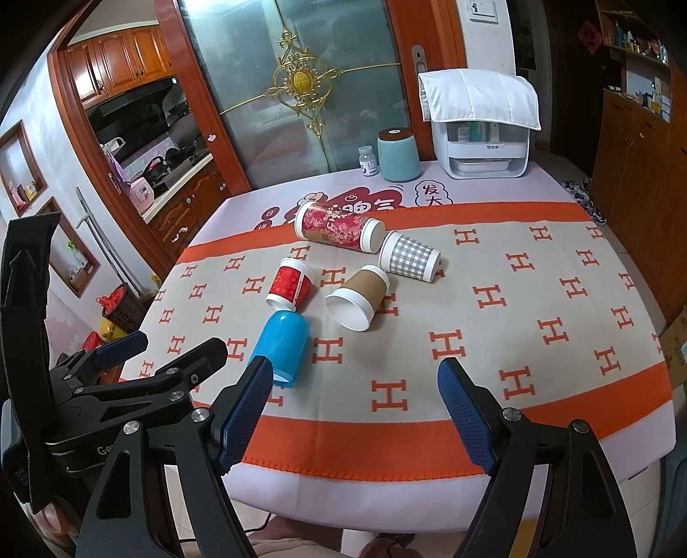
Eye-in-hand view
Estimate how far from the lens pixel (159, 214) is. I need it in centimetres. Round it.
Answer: 127
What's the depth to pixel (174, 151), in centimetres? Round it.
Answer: 175
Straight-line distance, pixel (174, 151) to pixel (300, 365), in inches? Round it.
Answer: 100
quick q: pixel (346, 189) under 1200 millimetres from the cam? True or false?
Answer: True.
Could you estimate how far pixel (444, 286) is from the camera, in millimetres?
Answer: 426
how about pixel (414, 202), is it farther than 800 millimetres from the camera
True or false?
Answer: False.
